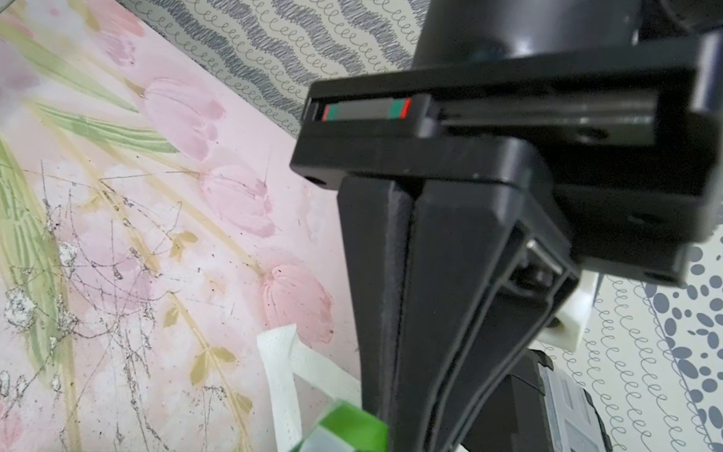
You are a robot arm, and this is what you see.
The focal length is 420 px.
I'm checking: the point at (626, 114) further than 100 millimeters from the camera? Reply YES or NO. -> NO
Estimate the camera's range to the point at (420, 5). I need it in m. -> 0.523
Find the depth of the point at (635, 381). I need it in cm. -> 55.5
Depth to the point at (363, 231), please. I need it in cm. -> 10.4
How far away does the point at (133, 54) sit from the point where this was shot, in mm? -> 448
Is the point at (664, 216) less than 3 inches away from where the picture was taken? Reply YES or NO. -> NO
